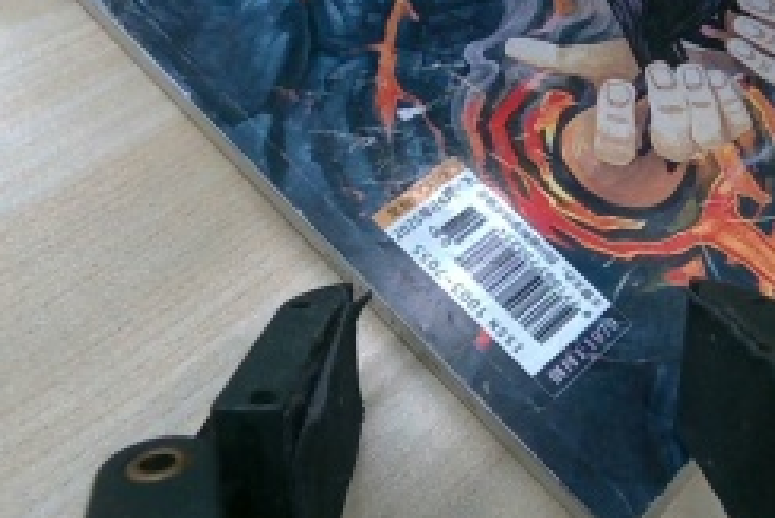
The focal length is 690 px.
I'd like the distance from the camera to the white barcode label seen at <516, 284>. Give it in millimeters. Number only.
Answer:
122
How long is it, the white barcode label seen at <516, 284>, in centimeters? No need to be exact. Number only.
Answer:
4
